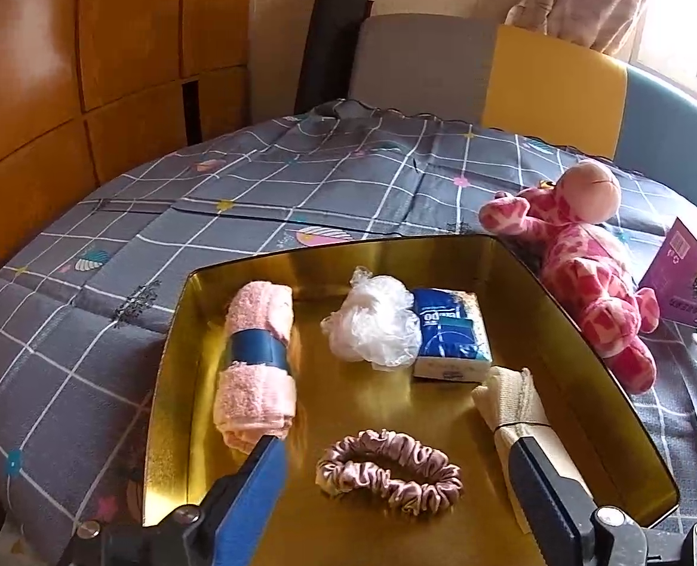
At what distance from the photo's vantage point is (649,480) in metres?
0.134

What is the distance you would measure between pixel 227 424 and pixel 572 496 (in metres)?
0.184

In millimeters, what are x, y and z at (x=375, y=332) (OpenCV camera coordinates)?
(18, 32, 236)

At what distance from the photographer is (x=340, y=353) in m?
0.239

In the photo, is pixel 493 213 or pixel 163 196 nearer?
pixel 493 213

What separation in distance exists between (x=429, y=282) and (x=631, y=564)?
1.006ft

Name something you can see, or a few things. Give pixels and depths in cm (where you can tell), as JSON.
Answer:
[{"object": "pink scrunchie", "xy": [391, 471], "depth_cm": 19.0}, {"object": "clear plastic bag", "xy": [373, 328]}, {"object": "blue tissue pack", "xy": [451, 337], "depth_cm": 24.3}, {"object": "gold tray", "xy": [574, 340], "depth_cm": 21.9}, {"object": "beige roll", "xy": [513, 409], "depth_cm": 19.8}, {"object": "rolled pink towel", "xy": [257, 361], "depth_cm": 22.8}]

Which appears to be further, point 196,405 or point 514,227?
point 514,227

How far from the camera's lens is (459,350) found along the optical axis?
0.235 metres

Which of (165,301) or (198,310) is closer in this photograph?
(198,310)

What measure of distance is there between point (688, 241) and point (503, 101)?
70.1 cm

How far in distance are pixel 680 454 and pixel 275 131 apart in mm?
901

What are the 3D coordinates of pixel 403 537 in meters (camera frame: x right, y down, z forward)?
(0.027, 0.139, 0.165)

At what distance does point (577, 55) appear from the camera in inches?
27.83

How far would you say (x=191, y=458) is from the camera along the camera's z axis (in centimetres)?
20.6

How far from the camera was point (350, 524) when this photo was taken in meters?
0.172

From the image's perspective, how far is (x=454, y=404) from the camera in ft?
0.769

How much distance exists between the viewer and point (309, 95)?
1.049 metres
